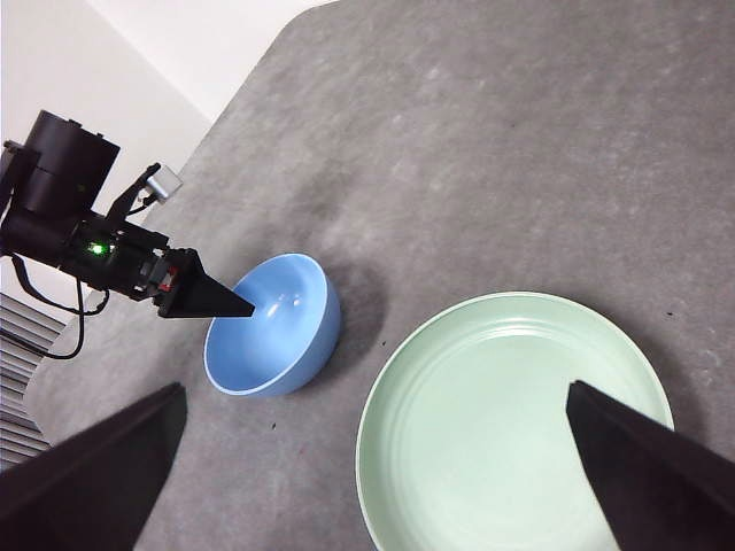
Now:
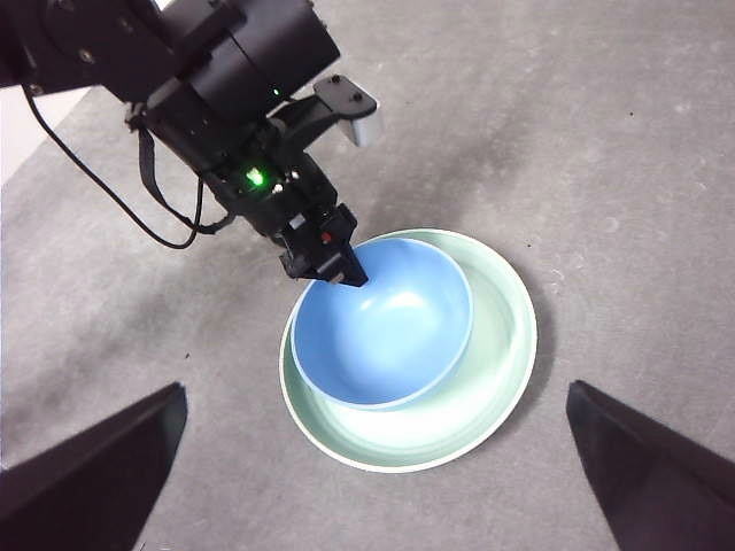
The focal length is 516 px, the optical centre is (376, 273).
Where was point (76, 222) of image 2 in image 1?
hidden
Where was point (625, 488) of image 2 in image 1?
on the gripper
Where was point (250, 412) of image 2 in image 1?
[330, 503]
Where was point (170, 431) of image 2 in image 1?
on the gripper
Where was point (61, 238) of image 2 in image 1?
hidden
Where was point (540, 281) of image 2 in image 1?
[686, 366]
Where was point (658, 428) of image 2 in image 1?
on the gripper
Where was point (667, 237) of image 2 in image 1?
out of view
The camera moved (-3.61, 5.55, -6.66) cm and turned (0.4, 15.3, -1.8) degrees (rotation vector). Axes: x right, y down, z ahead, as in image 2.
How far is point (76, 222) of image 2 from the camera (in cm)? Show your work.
Same point in image 1: hidden, so can't triangulate
Depth by eye ≈ 64.1 cm
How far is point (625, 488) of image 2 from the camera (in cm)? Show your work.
Same point in image 1: it moves with the camera, so can't triangulate
Depth by eye ≈ 9.8 cm
